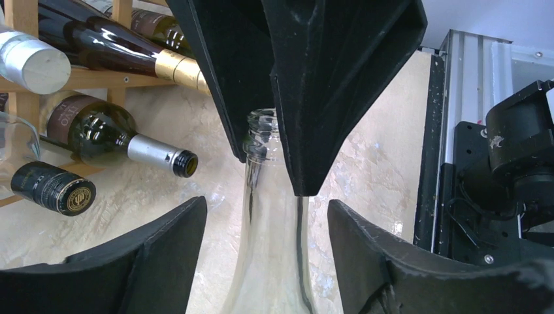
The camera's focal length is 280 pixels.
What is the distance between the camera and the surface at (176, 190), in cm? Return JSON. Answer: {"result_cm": 36.6}
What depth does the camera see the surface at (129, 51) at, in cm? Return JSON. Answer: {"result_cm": 27.6}
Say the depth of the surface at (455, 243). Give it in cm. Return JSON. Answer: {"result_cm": 31.6}
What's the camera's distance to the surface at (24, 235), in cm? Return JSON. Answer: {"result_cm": 34.3}
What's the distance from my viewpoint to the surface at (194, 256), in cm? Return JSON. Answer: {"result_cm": 12.7}
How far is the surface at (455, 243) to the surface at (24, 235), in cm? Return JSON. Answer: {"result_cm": 51.4}
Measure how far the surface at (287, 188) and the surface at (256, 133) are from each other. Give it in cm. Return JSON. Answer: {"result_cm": 2.7}
